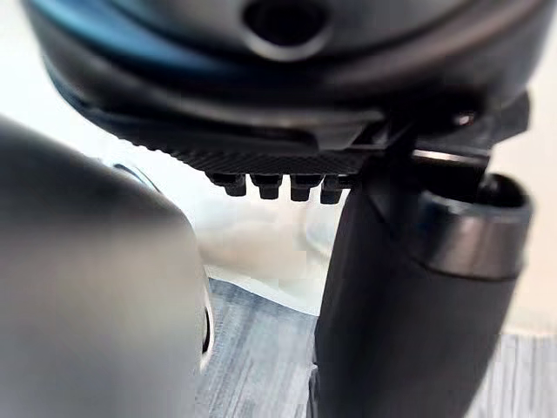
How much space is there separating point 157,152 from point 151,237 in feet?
0.451

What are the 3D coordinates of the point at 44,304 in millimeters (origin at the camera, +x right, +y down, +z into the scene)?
(-63, 21, 66)

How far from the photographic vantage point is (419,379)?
2.02 inches

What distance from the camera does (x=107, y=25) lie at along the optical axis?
0.120 feet

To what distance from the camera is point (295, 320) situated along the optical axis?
0.610 meters

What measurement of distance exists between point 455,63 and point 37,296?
103 millimetres

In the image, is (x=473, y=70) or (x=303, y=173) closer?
(x=473, y=70)

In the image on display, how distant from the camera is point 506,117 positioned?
72mm

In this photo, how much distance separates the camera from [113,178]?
0.308ft

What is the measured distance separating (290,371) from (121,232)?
1.960 feet

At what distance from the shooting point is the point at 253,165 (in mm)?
72

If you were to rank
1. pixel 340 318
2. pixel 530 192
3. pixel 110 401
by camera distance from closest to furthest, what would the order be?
1. pixel 340 318
2. pixel 110 401
3. pixel 530 192

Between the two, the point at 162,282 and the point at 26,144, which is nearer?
the point at 26,144

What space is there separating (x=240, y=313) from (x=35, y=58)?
50.2 centimetres

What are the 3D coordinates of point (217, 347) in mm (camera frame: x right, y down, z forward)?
(-152, 256, 536)

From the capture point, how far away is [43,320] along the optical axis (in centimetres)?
6.5

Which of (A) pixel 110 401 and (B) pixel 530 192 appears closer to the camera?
(A) pixel 110 401

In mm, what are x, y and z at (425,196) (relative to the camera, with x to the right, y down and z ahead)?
(21, -4, 41)

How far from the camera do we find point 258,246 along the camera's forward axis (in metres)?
0.232

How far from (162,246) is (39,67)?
0.208 metres

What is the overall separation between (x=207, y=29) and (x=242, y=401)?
0.641 m

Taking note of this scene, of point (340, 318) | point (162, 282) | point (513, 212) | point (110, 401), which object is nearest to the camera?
point (513, 212)

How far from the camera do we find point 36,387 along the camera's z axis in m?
0.061
